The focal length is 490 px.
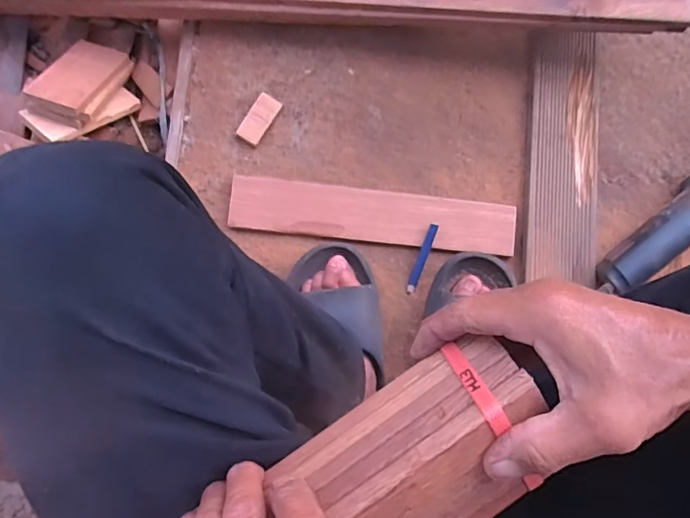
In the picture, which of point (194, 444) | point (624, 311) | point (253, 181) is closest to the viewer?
point (624, 311)

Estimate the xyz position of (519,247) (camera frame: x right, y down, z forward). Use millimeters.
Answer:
(225, -15, 621)

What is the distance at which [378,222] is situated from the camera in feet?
2.00

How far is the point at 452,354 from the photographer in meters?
0.26

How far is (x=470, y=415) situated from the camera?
0.22 m

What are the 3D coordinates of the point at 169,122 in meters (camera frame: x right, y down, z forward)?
(-0.221, -0.173, 0.637)

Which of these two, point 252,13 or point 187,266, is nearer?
point 187,266

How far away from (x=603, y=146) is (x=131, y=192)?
2.056 feet

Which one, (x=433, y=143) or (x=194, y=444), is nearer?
(x=194, y=444)

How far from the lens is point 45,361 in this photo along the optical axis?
21.1 cm

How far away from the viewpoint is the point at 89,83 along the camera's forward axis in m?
0.61

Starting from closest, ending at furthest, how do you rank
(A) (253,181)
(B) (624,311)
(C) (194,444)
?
(B) (624,311) → (C) (194,444) → (A) (253,181)

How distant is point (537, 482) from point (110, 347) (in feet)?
0.69

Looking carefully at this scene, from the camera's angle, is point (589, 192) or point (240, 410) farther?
point (589, 192)

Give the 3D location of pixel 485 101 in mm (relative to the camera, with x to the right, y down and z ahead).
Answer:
(190, -212, 653)

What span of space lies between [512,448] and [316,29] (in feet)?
1.95

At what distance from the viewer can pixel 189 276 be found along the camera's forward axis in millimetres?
235

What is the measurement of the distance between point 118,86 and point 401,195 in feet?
1.29

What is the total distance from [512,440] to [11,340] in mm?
216

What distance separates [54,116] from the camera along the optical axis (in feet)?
1.97

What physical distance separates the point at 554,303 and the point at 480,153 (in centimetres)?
46.2

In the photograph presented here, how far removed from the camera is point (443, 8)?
1.877ft

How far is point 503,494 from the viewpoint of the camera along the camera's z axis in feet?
0.78
